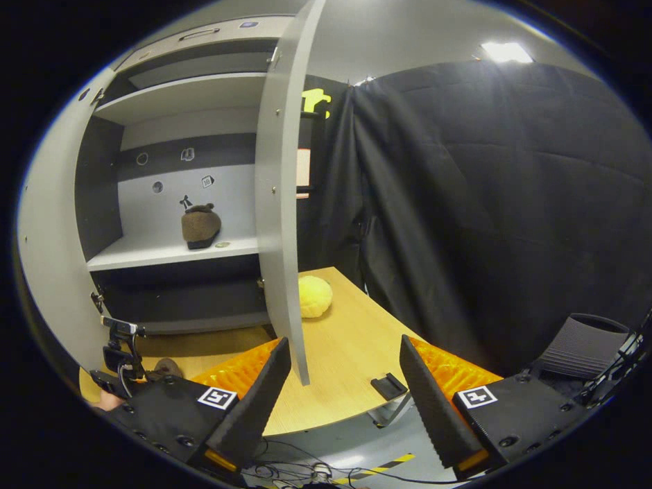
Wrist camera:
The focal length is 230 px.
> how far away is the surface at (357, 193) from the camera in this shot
roughly 1248 millimeters
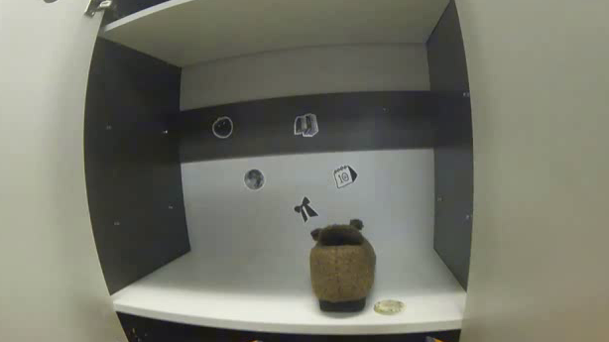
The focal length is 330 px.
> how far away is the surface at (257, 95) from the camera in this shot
roughly 615 millimeters
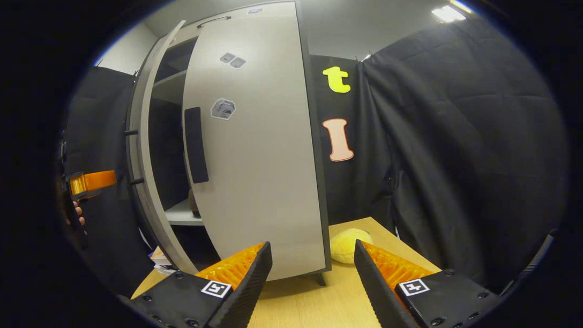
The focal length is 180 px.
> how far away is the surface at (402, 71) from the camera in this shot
roughly 736 millimeters
